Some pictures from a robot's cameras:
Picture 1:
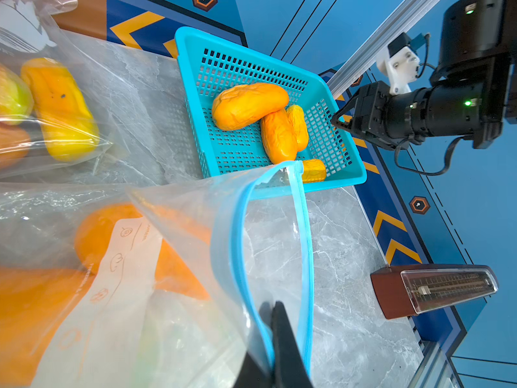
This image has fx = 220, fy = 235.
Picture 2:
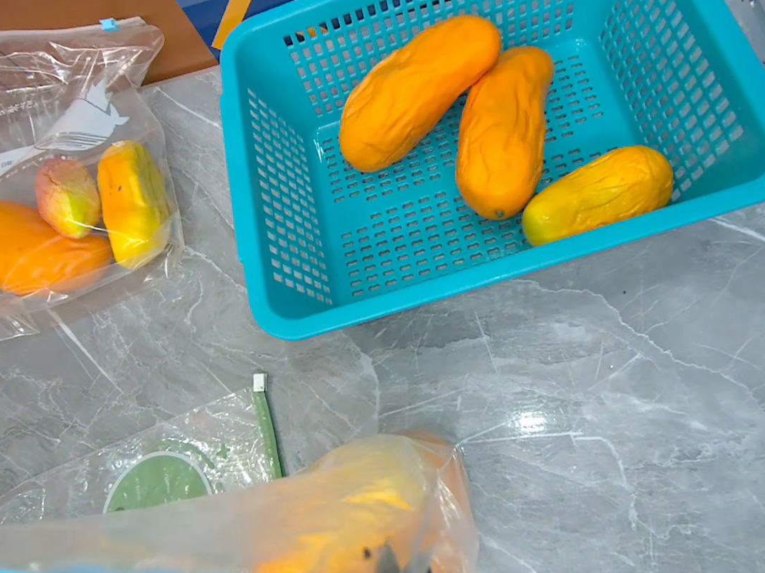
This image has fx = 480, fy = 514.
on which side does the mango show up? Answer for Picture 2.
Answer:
Left.
